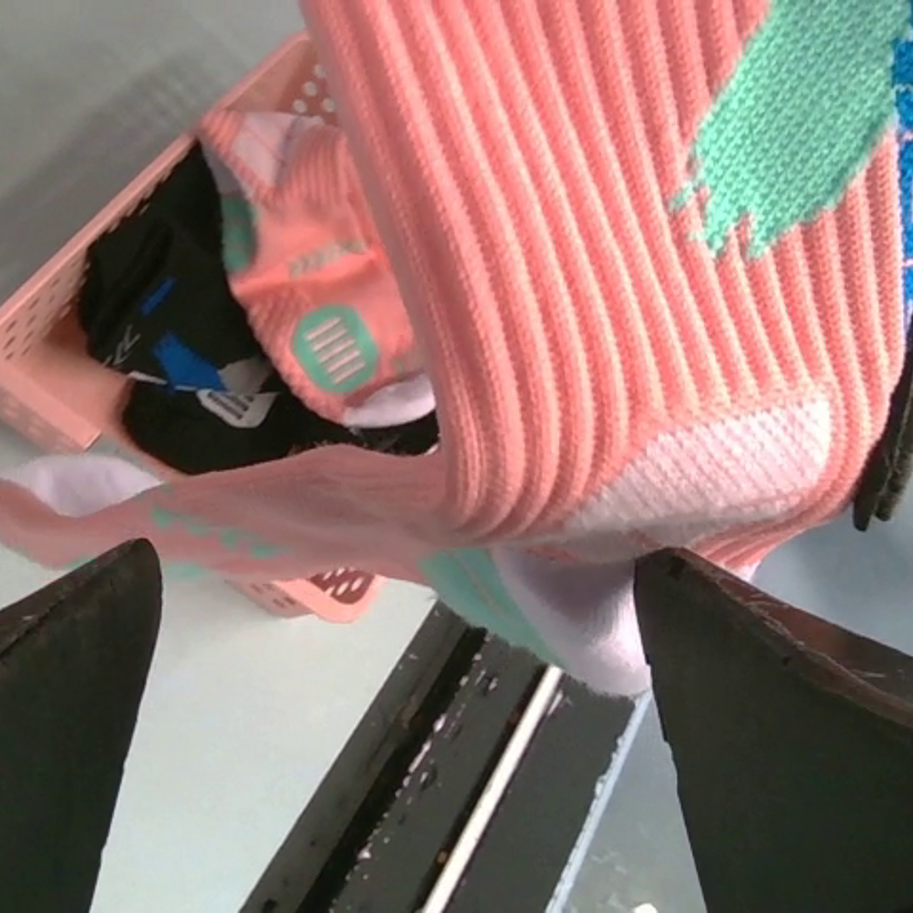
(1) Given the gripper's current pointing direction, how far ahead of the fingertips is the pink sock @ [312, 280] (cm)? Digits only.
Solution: 29.8
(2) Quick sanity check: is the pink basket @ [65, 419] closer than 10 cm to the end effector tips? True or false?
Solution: false
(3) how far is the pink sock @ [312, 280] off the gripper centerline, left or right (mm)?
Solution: left by 50
